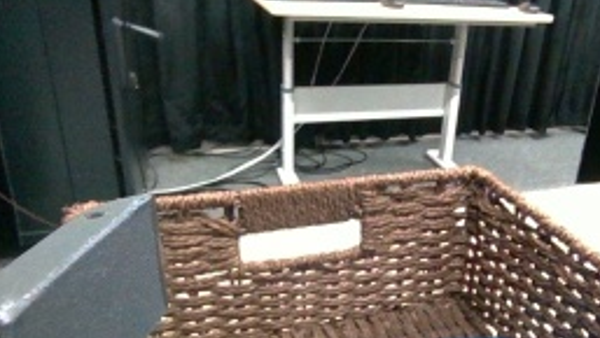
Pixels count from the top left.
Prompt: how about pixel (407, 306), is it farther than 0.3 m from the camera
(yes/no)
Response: Yes.

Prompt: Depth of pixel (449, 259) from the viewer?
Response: Approx. 0.37 m.

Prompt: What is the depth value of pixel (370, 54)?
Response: Approx. 2.30 m.

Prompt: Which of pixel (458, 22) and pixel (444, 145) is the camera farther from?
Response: Pixel (444, 145).

